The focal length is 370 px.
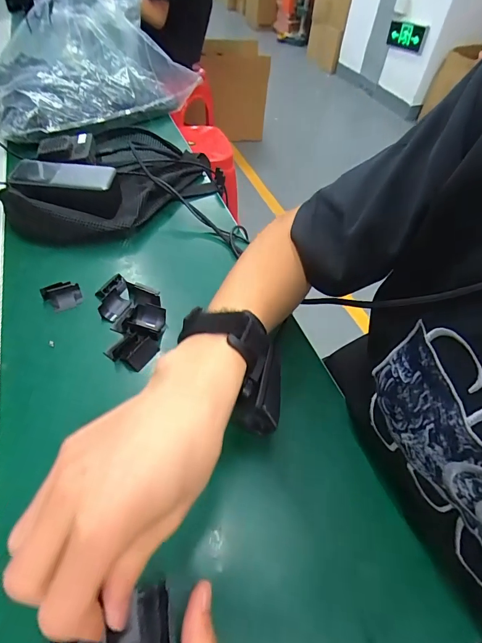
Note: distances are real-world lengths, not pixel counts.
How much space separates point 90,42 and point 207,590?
0.82 metres

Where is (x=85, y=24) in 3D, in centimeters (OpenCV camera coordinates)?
(-27.9, -53.1, 62.9)

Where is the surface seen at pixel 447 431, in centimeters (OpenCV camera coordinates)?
(11.5, 6.1, 21.5)

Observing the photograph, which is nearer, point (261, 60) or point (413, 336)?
point (413, 336)

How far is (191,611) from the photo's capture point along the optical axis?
213mm

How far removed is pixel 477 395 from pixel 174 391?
0.17 m

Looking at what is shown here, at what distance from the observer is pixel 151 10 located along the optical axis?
1355mm

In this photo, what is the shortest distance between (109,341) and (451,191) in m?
0.32

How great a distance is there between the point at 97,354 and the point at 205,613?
23.4 centimetres

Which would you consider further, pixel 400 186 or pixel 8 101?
pixel 8 101

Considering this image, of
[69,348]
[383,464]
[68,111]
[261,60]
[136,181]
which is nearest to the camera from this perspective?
[383,464]

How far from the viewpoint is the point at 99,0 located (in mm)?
616

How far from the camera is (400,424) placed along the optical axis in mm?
253

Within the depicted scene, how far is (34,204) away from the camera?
444 millimetres

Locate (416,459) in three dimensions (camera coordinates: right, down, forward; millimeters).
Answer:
(113, 88, 247)

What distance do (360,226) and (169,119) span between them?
60.4cm

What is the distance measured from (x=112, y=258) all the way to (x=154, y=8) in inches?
55.88

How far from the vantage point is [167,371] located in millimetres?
241

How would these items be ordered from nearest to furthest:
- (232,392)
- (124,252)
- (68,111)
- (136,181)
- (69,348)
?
(232,392)
(69,348)
(124,252)
(136,181)
(68,111)

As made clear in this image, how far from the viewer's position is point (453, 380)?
8.40 inches

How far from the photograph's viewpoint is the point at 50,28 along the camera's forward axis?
2.090 ft

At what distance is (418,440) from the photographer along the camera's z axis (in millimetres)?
240

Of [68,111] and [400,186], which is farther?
[68,111]
